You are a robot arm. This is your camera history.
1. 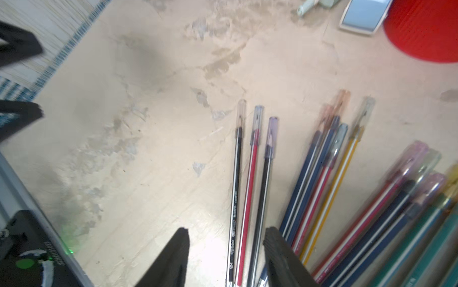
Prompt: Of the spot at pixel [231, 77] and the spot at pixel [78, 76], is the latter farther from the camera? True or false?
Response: true

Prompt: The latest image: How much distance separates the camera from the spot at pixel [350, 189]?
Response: 17.3 cm from the camera.

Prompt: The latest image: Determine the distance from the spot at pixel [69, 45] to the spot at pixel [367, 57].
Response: They're about 56.7 cm apart.

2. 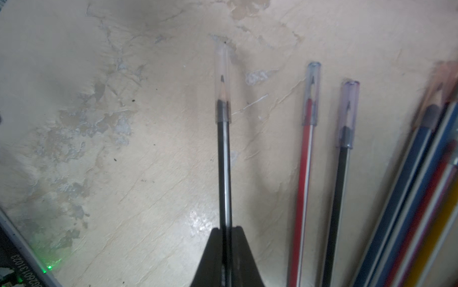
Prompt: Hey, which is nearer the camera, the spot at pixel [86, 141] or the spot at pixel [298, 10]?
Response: The spot at pixel [298, 10] is closer to the camera.

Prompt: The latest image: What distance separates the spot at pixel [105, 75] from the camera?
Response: About 18.1 cm.

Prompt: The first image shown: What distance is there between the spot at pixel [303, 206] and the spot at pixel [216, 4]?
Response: 31.9 cm

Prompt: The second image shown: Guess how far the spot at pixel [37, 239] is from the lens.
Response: Around 16.9 cm.

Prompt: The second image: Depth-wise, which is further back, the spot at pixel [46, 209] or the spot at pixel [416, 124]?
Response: The spot at pixel [46, 209] lies farther out.

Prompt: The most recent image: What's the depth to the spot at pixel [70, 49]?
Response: Roughly 19.6 cm.

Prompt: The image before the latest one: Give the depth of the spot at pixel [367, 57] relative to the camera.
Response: That's 20.6 cm.

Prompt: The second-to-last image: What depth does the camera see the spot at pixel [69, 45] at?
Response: It's 38.0 cm away.

